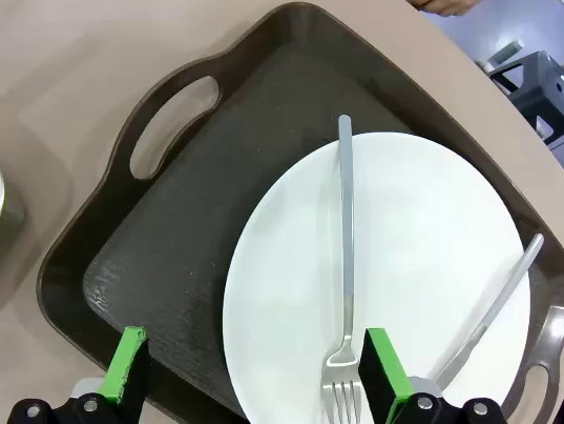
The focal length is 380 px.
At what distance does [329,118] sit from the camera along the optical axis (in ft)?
0.909

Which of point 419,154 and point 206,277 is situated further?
point 419,154

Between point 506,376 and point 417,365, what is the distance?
0.093 metres

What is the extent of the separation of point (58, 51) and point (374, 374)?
0.968 ft

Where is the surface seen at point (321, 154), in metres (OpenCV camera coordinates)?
(0.026, -0.038, 0.250)

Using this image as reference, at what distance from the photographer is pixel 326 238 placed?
247mm

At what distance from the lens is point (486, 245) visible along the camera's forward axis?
0.913ft

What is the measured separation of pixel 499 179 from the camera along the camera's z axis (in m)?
0.292

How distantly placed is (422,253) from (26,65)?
33.1cm

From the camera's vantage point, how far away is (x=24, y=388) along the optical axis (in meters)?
0.199

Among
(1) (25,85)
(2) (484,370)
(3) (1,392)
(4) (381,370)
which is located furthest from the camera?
(2) (484,370)

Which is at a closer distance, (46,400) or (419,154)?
(46,400)

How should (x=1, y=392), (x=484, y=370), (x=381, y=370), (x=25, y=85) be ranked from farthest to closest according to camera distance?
(x=484, y=370) > (x=25, y=85) > (x=1, y=392) > (x=381, y=370)

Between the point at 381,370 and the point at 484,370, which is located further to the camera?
the point at 484,370

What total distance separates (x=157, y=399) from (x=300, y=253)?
5.03 inches

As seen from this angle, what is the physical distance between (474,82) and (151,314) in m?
0.346

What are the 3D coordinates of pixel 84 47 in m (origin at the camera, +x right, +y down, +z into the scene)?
(-0.148, -0.126, 0.245)

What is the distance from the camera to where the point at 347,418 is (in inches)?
9.17

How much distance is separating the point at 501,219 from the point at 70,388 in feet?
1.143

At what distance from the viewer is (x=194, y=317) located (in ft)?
0.765

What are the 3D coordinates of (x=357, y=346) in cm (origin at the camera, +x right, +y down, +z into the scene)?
(5.1, 9.0, 24.4)

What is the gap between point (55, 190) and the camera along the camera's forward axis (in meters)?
0.227

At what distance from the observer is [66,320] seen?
193mm
